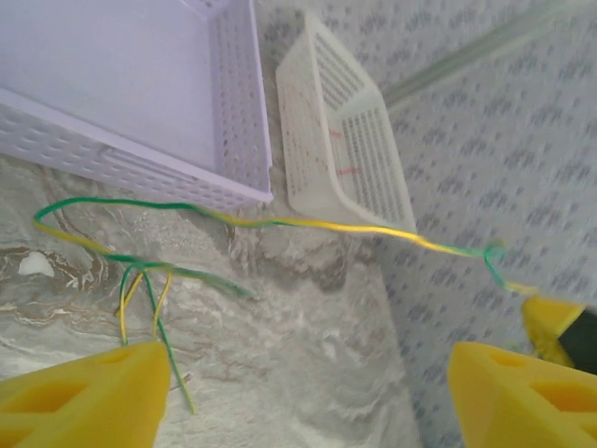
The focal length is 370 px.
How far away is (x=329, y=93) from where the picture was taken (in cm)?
72.4

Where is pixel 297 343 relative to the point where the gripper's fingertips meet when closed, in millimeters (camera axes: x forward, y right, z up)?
(360, -9, -112)

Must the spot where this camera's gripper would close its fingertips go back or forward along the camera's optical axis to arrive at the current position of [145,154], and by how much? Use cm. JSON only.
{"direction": "forward", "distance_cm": 17.3}

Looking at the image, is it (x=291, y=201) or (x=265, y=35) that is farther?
(x=265, y=35)

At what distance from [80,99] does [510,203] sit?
67.8cm

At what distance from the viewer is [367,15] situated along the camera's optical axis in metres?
0.632

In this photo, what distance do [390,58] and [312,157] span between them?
0.390m

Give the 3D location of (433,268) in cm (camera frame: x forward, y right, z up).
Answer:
(73.0, 26.0, -8.7)

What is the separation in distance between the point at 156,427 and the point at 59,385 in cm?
2.8

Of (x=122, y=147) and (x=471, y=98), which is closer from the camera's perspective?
(x=122, y=147)

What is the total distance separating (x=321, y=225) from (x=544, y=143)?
0.440 metres

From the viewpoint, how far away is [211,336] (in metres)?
0.356

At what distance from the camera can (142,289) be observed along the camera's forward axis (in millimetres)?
316

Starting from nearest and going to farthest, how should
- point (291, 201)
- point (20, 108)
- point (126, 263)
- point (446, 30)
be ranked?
point (20, 108), point (126, 263), point (291, 201), point (446, 30)

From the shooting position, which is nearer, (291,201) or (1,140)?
(1,140)

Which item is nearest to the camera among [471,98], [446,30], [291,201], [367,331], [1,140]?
[1,140]

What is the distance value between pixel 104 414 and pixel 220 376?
306 millimetres

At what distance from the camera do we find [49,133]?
237 millimetres

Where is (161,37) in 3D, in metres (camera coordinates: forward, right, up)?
(0.434, -0.169, 0.224)

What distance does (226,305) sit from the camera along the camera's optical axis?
383 millimetres

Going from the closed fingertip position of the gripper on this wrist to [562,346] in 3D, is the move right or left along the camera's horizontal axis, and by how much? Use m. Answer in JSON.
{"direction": "right", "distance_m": 0.194}

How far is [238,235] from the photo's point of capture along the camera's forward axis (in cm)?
43.3

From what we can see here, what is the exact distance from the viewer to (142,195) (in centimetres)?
34.6

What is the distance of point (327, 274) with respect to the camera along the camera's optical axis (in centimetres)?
56.2

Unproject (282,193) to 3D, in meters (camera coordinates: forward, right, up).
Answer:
(0.535, -0.030, 0.045)

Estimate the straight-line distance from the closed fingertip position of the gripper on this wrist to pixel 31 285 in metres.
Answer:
0.248

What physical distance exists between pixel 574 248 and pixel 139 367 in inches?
27.96
